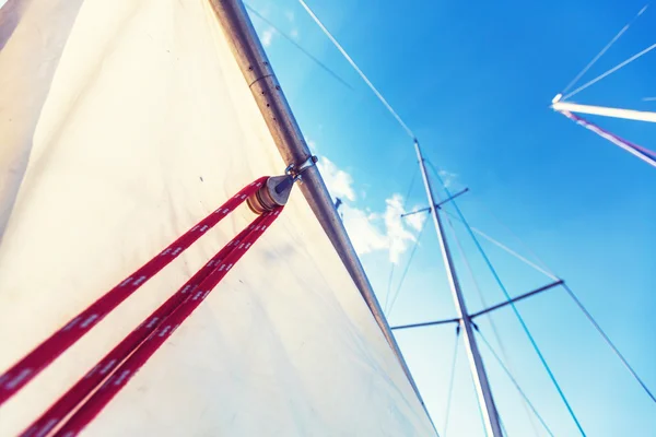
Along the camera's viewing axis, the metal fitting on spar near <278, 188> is 27 inches out.
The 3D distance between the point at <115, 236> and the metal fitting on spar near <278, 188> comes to 10 inches.
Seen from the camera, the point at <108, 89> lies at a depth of 24 inches.
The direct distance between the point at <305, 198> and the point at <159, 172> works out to 13 inches.
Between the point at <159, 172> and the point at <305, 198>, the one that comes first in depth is the point at <159, 172>.
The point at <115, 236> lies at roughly 22 inches from the camera.
